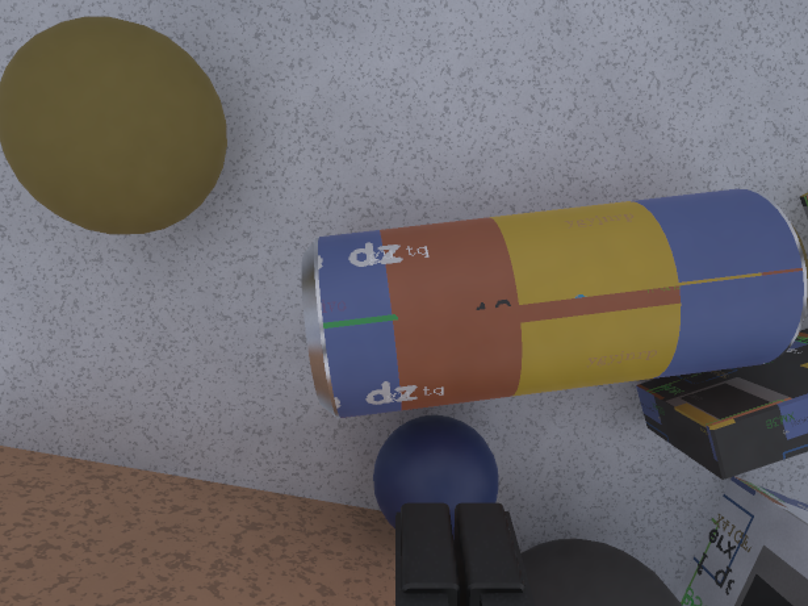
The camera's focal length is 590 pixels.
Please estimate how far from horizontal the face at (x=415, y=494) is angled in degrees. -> 25
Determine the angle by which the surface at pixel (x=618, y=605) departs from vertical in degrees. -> 29
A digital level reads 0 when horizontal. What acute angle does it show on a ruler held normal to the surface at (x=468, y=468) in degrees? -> 52
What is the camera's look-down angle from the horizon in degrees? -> 82
